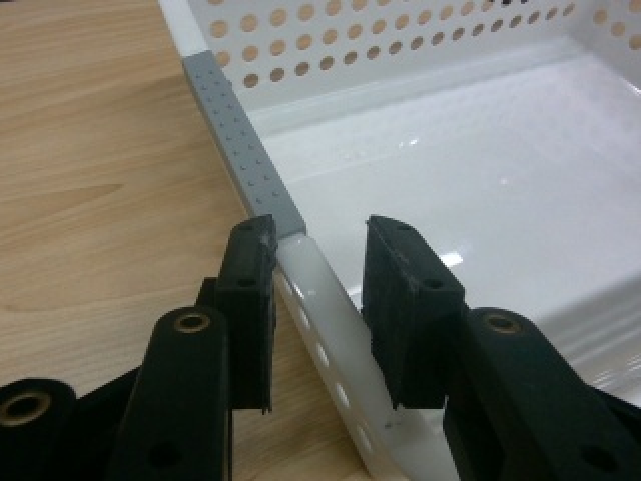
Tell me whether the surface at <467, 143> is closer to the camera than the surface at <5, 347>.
No.

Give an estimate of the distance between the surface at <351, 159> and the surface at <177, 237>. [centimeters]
9.8 centimetres.

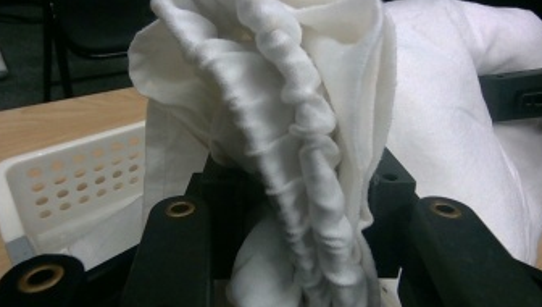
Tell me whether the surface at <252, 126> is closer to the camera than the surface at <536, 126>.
Yes.

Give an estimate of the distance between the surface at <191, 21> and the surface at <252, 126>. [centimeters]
2.9 centimetres.

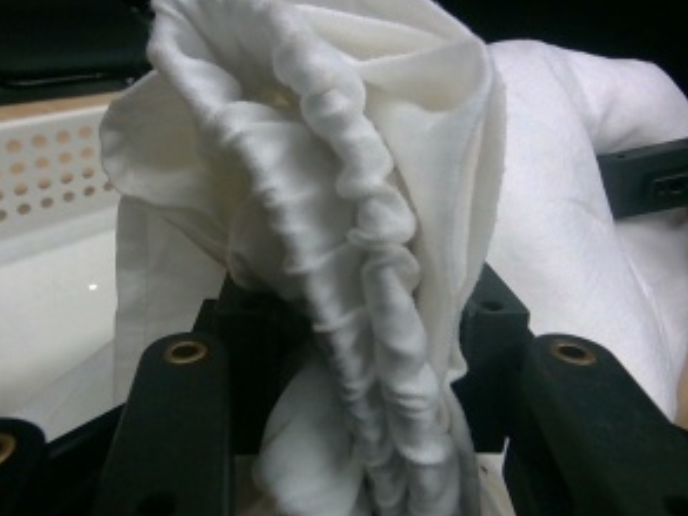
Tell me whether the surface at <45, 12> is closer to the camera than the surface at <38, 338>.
No.

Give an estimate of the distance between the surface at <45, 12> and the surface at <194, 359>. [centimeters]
115.9 centimetres.

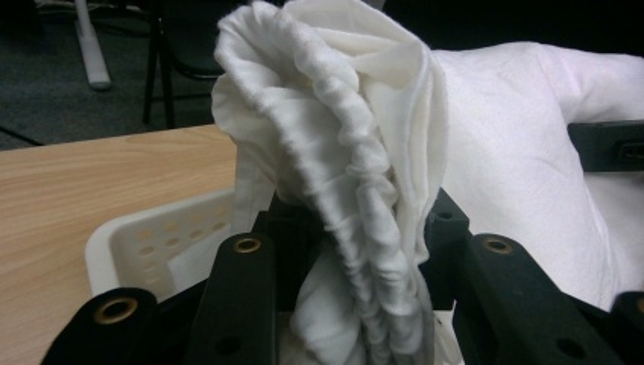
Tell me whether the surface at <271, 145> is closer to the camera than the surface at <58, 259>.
Yes.

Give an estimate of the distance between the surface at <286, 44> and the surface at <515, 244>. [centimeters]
6.9 centimetres.

